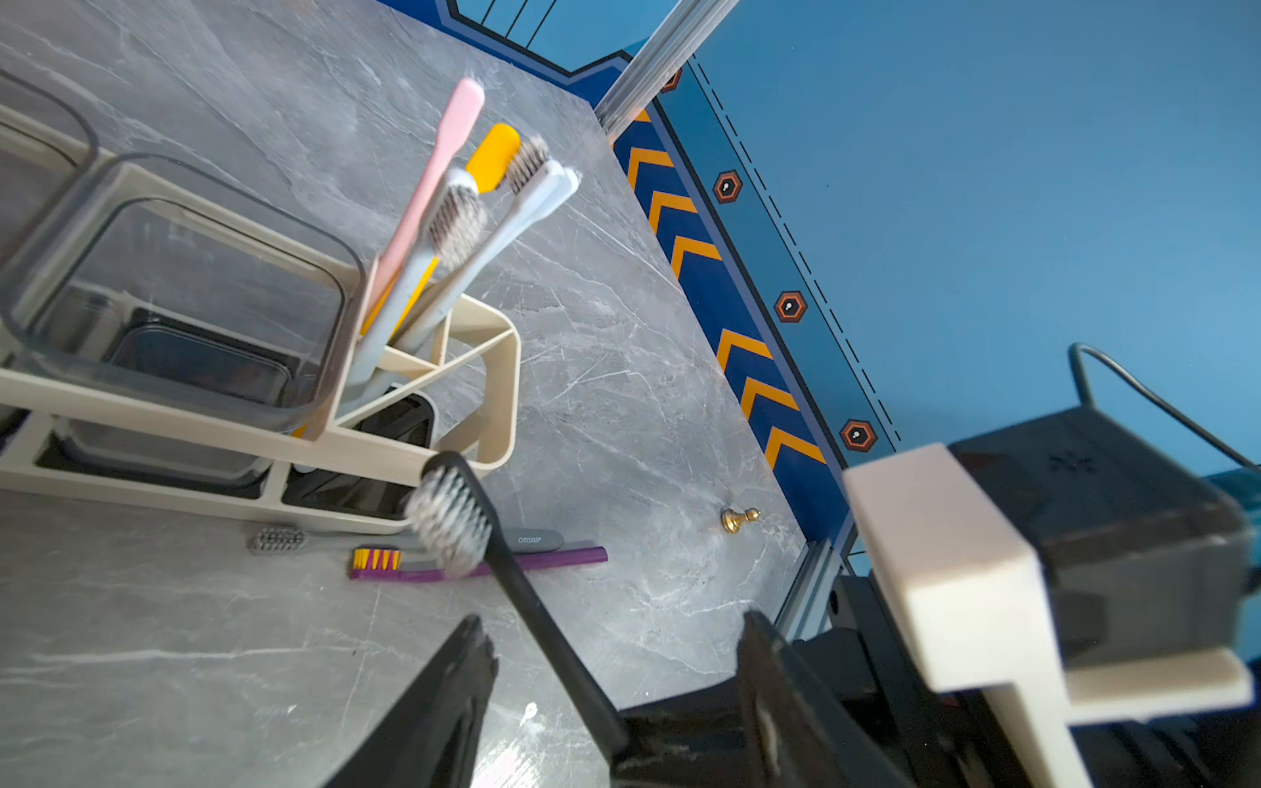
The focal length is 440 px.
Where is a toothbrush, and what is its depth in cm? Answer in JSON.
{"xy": [466, 102], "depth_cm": 15.2}
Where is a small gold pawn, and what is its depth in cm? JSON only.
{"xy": [733, 518], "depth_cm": 49.6}
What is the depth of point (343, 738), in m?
0.206
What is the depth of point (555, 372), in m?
0.403
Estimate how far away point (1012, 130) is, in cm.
48.8
